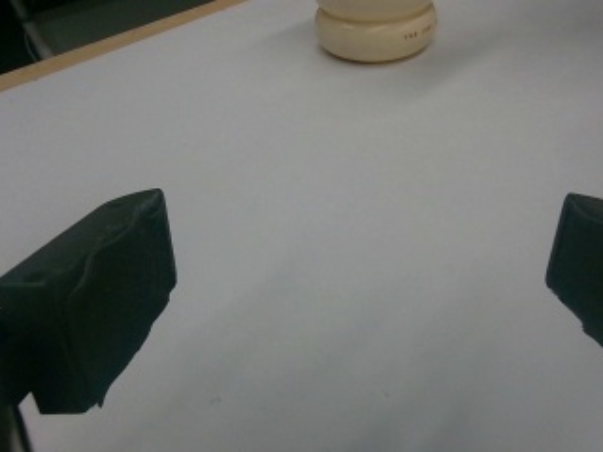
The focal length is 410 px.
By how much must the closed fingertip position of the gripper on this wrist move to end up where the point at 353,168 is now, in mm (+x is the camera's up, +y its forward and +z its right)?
(30, 135, 18)

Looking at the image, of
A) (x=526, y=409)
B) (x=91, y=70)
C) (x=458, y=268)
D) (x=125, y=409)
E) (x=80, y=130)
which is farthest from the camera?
(x=91, y=70)

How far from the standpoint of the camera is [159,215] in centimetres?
8.6

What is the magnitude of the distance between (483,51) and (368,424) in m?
0.313

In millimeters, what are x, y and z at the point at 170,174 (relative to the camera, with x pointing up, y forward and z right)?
(32, 258, -80)

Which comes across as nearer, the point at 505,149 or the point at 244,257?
the point at 244,257

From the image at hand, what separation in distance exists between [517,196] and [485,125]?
0.069 m

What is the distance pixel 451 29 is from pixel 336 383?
1.135 feet

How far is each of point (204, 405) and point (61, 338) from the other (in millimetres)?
103

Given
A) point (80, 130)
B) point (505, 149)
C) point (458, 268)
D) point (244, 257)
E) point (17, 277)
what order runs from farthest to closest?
point (80, 130) > point (505, 149) > point (244, 257) > point (458, 268) > point (17, 277)

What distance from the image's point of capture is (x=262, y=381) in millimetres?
158

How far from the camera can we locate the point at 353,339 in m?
0.165

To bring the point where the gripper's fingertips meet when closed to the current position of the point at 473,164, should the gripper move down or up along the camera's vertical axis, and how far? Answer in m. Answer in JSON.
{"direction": "up", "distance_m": 0.031}

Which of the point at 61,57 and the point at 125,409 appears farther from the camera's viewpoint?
the point at 61,57

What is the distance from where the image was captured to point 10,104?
35.0 cm

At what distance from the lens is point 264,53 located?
37.1 cm

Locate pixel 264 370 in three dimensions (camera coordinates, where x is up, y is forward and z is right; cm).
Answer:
(-5.6, 16.1, -1.4)

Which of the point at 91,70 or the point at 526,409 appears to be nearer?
the point at 526,409

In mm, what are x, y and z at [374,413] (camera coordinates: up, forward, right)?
(-67, 143, 26)

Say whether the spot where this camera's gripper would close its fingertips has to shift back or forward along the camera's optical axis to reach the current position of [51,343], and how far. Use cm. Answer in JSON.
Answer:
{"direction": "back", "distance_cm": 4.3}

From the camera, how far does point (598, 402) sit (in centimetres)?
13.5

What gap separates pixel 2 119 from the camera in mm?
334

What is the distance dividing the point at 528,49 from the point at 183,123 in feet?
0.929

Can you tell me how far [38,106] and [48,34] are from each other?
1475mm

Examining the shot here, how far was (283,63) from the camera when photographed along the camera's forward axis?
1.161 ft

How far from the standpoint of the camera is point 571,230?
75 millimetres

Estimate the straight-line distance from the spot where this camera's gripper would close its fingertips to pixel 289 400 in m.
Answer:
0.084
